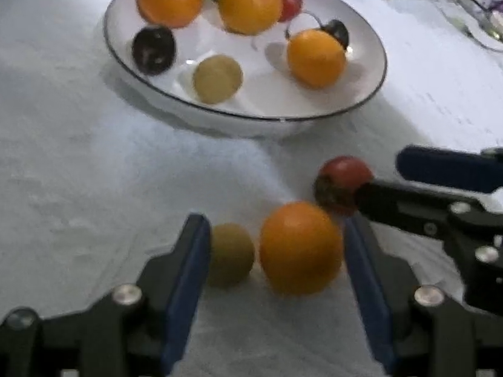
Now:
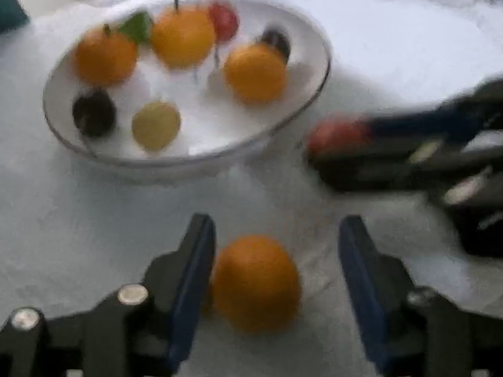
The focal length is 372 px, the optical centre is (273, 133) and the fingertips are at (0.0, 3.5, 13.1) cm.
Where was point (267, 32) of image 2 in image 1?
[333, 24]
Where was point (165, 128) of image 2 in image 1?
[226, 84]
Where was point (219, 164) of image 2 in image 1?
[270, 130]
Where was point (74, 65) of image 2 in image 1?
out of view
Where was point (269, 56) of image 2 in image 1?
[333, 48]
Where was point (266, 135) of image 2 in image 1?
[318, 118]
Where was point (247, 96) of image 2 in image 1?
[303, 76]
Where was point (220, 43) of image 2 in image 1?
[282, 20]
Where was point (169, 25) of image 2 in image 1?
out of view
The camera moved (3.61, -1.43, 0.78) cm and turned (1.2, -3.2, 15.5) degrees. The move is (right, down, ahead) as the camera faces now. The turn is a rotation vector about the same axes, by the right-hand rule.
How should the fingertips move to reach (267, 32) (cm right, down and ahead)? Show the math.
In image 1: (333, 24)
Lens distortion: small
Without the rotation = (333, 24) rotated by (-1.2, 3.2, -15.5) degrees = (323, 17)
Disparity in x = 323 - 267 = 56 px
Pixels from centre = 323 - 273 = 50 px
Depth = (focal length * move right - pixels from centre * move ahead) / disparity = (372 * 3.61 - 50 * 0.78) / 56 = (1342.92 - 39) / 56 = 1303.92 / 56 = 23.3 cm
Right of the camera = (x - centre x) * depth / focal length = (267 - 273) * 23.3 / 372 = -0.4 cm
Down from the camera = (y - centre y) * depth / focal length = (32 - 133) * 23.3 / 372 = -6.3 cm
Offset = (right, down, depth) - fingertips = (-0.4, -6.3, 23.3) - (0.0, 3.5, 13.1) = (-0.4, -9.8, 10.2) cm
If I closed now, would that point be between the fingertips? no
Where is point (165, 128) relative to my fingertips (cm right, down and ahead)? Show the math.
In image 1: (226, 84)
Lens distortion: small
Without the rotation = (226, 84) rotated by (-1.2, 3.2, -15.5) degrees = (237, 104)
Disparity in x = 237 - 165 = 72 px
Pixels from centre = 237 - 273 = -36 px
Depth = (focal length * move right - pixels from centre * move ahead) / disparity = (372 * 3.61 - (-36) * 0.78) / 72 = (1342.92 - (-28.08)) / 72 = 1371 / 72 = 19.0 cm
Right of the camera ~ -5.7 cm
Down from the camera ~ -0.2 cm
Offset = (right, down, depth) - fingertips = (-5.7, -0.2, 19.0) - (0.0, 3.5, 13.1) = (-5.7, -3.7, 5.9) cm
If I closed now, would that point be between the fingertips? no
